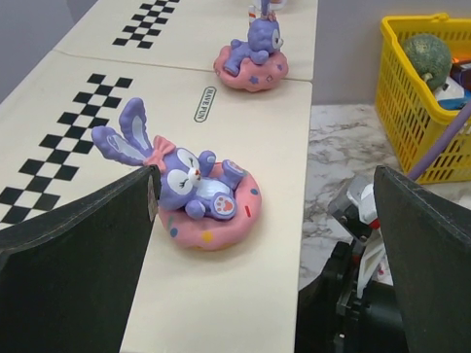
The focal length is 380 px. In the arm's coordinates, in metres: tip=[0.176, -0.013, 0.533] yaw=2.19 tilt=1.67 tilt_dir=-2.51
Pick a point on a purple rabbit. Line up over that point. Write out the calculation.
Purple rabbit: at (189, 190)
Spot straight below the gripper: (259, 279)
Offset right in the picture ~ -0.042 m
Offset up in the picture ~ 0.035 m
Picture right, in the arm's axes = (cos(yaw), sin(yaw)) = (cos(2.19), sin(2.19)) = (-0.580, 0.814)
Picture up, in the arm's axes = (-sin(yaw), cos(yaw)) = (-0.814, -0.580)
Move = offset right * picture right + offset up * picture up = -0.042 * (-0.580, 0.814) + 0.035 * (-0.814, -0.580) = (-0.004, -0.054) m
Target = tip + move = (0.176, -0.013) + (-0.004, -0.054) = (0.172, -0.067) m
Distance to move = sqrt((-0.004)**2 + (-0.054)**2) = 0.054 m
Lined up already (within 0.02 m)? 0.054 >= 0.02, so no
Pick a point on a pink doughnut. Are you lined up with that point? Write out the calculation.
Pink doughnut: at (206, 233)
Spot straight below the gripper: (259, 279)
Offset right in the picture ~ -0.031 m
Offset up in the picture ~ 0.020 m
Picture right, in the arm's axes = (cos(yaw), sin(yaw)) = (cos(2.19), sin(2.19)) = (-0.580, 0.814)
Picture up, in the arm's axes = (-sin(yaw), cos(yaw)) = (-0.814, -0.580)
Move = offset right * picture right + offset up * picture up = -0.031 * (-0.580, 0.814) + 0.020 * (-0.814, -0.580) = (0.002, -0.037) m
Target = tip + move = (0.176, -0.013) + (0.002, -0.037) = (0.178, -0.050) m
Distance to move = sqrt(0.002**2 + (-0.037)**2) = 0.037 m
Lined up (within 0.02 m)? 0.037 >= 0.02, so no
